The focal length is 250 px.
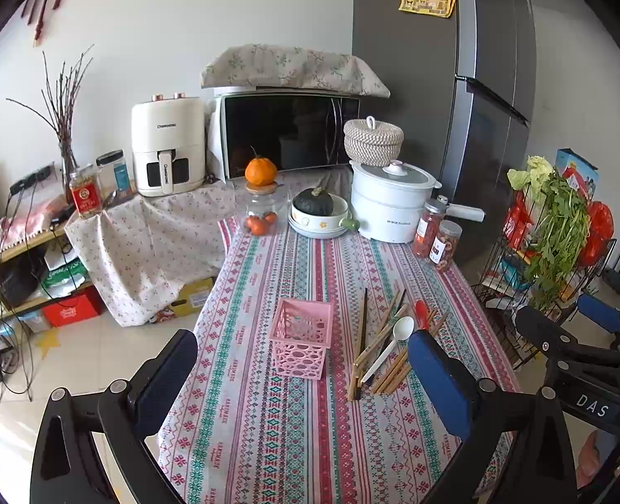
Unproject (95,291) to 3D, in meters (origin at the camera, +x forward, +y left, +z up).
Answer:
(0.716, 0.837, -0.147)

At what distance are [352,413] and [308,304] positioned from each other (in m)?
0.174

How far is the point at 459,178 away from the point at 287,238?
0.588 metres

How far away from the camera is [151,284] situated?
2.207 ft

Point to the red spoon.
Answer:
(421,313)

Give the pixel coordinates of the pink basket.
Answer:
[301, 337]

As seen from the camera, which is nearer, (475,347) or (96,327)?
(475,347)

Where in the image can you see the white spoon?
(388,346)

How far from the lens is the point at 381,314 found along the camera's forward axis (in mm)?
472

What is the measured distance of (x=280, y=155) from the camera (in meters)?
0.739

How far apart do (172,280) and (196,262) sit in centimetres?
11.7

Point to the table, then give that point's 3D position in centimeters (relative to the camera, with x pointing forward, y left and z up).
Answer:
[271,434], at (27.2, 5.1, -24.5)

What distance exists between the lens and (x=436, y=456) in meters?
0.228

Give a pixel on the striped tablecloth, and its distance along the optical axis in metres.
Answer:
[246,319], 0.445 metres

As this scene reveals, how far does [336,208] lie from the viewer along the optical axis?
0.683 metres

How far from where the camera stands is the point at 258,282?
0.521 metres

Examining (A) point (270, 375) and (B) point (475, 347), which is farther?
(B) point (475, 347)

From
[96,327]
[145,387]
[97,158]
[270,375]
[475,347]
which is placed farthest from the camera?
[96,327]

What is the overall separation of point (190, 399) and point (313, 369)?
0.192m

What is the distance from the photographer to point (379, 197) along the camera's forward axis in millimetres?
600

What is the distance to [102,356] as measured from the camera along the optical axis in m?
0.601

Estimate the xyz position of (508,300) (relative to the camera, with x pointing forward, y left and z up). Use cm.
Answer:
(53.5, -55.6, -13.1)
